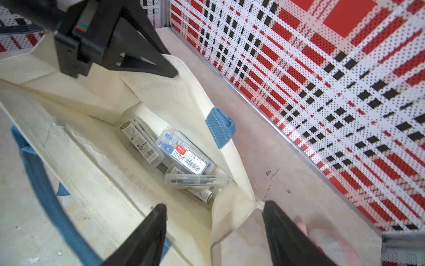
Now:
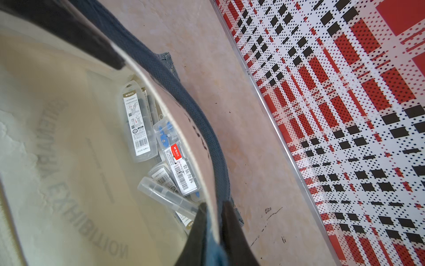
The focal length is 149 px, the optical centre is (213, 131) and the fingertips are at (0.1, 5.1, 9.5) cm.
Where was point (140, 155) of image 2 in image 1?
[152, 162]
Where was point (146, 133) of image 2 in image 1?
[150, 145]
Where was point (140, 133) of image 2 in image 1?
[145, 147]
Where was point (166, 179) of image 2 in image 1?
[180, 170]
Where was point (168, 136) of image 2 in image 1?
[170, 144]
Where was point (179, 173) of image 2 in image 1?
[189, 162]
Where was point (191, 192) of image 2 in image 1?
[203, 169]
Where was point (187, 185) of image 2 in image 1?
[198, 167]
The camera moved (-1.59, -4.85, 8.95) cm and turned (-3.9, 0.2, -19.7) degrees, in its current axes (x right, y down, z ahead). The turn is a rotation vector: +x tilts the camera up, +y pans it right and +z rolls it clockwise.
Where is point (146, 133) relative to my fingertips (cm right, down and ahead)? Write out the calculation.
In image 1: (150, 145)
Lens distortion: small, but non-square pixels can throw off triangulation
Depth ≈ 27.8 cm
Right of the camera = (x - centre x) × depth / focal length = (146 - 213) × 27.8 / 149 = -12.5 cm
Down from the camera = (y - centre y) × depth / focal length = (133 - 131) × 27.8 / 149 = 0.4 cm
From the fingertips = (right, down, depth) - fingertips = (-12.5, 0.4, 27.8) - (0.1, 5.1, 9.5) = (-12.6, -4.7, 18.3) cm
If I closed now, would that point be between the fingertips? no
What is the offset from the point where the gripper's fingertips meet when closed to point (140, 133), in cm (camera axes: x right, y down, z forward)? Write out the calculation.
In image 1: (145, 147)
Lens distortion: small, but non-square pixels can throw off triangulation
Depth ≈ 27.6 cm
Right of the camera = (x - centre x) × depth / focal length = (140 - 213) × 27.6 / 149 = -13.5 cm
Down from the camera = (y - centre y) × depth / focal length = (133 - 131) × 27.6 / 149 = 0.4 cm
From the fingertips = (right, down, depth) - fingertips = (-13.5, 0.4, 27.6) - (0.1, 5.1, 9.5) = (-13.6, -4.7, 18.1) cm
If I closed now, would that point be between the fingertips? no
